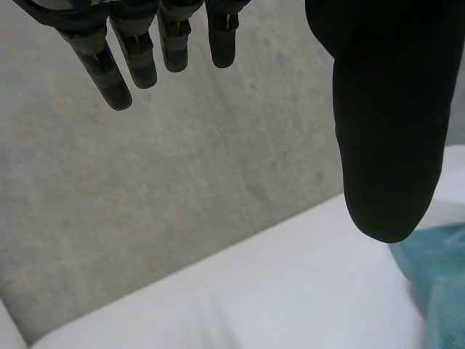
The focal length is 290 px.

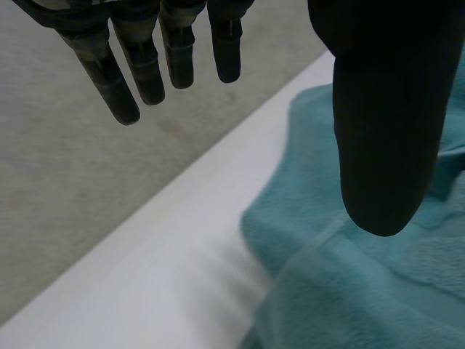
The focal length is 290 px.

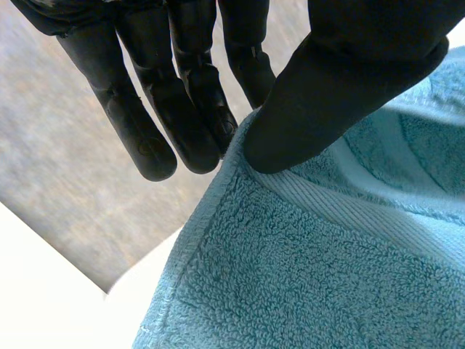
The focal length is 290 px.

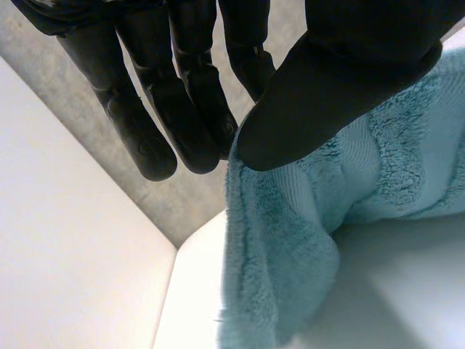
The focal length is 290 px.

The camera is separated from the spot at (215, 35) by 57.2 cm.
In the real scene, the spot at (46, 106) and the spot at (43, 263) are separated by 38.3 cm, point to point.
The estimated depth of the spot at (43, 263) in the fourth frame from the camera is 33.9 cm.
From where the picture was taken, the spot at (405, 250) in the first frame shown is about 45.8 cm away.
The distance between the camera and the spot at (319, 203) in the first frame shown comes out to 78.5 cm.
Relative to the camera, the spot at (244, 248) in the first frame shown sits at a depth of 69.4 cm.
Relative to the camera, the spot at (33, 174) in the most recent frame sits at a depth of 41.9 cm.
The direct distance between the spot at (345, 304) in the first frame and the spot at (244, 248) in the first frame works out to 29.4 cm.
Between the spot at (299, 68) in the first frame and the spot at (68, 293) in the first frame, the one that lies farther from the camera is the spot at (299, 68) in the first frame.
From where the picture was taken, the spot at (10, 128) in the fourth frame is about 43.9 cm away.
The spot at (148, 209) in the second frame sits 61.8 cm from the camera.
